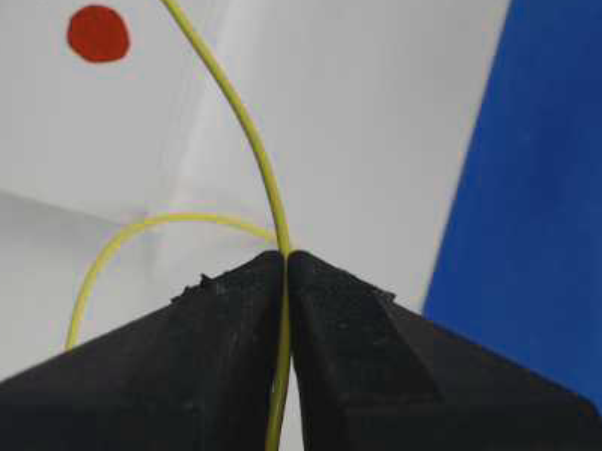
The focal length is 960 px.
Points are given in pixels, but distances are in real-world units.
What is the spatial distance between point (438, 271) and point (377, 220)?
28mm

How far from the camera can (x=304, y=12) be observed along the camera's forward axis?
11.03 inches

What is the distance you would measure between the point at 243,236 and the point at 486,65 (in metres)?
0.09

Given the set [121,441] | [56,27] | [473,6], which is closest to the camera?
[121,441]

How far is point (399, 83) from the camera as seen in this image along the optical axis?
285 millimetres

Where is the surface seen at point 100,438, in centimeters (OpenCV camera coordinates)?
(-1.5, 1.6, 7.1)

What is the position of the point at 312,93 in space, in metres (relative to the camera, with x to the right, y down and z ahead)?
(0.003, -0.039, 0.282)

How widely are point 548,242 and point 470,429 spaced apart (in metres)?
0.24

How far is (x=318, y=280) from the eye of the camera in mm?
136

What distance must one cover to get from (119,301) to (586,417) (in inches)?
8.59

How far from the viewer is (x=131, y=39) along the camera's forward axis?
0.26m

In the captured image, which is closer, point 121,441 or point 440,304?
point 121,441

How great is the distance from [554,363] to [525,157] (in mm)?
66

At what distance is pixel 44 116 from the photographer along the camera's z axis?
0.843 ft

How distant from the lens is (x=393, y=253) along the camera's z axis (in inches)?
11.39

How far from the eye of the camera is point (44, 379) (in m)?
0.08

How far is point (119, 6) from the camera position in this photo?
0.844 ft

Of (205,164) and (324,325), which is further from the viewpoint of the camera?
(205,164)

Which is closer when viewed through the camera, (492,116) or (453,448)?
(453,448)

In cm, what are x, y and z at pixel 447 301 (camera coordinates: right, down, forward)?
(4.6, 2.4, 30.1)

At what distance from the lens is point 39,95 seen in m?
0.26

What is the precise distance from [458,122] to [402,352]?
19.9 cm

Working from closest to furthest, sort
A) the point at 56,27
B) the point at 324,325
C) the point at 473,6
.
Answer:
the point at 324,325 < the point at 56,27 < the point at 473,6
